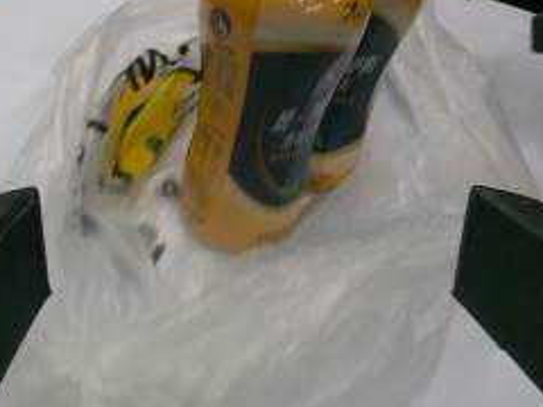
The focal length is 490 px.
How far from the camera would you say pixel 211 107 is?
19.2cm

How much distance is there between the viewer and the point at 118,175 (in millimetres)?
252

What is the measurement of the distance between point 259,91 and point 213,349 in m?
0.11

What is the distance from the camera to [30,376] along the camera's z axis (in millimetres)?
185

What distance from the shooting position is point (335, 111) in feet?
0.80

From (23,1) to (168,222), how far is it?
10.06 inches

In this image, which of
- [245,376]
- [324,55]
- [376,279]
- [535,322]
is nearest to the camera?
[535,322]

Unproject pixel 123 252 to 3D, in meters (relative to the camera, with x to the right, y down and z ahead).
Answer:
(-0.072, 0.024, 0.232)

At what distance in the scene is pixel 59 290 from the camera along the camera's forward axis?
8.34 inches

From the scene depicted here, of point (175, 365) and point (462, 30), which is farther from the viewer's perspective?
point (462, 30)

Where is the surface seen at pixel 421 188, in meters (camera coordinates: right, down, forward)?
(0.088, -0.009, 0.306)

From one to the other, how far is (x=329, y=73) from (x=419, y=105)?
209 mm

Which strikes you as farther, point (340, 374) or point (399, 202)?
point (399, 202)

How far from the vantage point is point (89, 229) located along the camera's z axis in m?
0.24

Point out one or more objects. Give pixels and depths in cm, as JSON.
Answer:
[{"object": "bottles", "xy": [274, 87], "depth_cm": 17.2}, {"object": "bag", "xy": [231, 358], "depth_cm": 20.8}]

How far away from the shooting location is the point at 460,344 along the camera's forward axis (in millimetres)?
238

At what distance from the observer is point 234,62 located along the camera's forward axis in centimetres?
16.9

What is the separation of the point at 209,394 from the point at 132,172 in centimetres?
11.9
